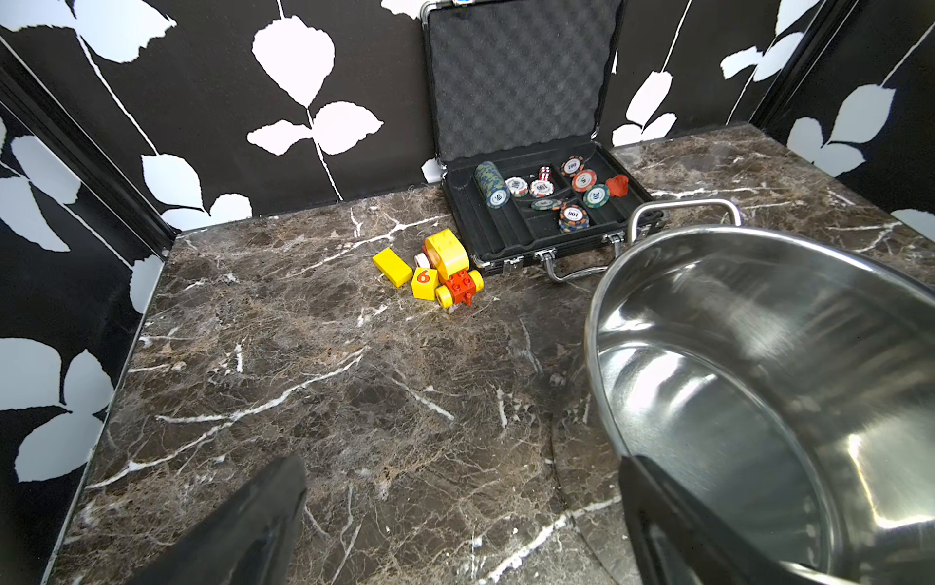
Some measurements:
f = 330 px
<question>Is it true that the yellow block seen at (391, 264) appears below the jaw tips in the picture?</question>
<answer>No.</answer>
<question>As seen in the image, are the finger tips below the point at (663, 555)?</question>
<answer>No.</answer>
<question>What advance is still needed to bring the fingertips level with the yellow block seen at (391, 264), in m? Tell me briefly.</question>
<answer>0.362 meters from the fingertips.</answer>
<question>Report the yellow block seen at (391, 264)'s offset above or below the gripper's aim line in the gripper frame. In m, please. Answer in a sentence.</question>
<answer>Move 0.099 meters down.</answer>
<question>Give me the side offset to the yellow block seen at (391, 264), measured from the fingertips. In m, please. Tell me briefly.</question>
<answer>Just about 0.096 meters to the left.</answer>
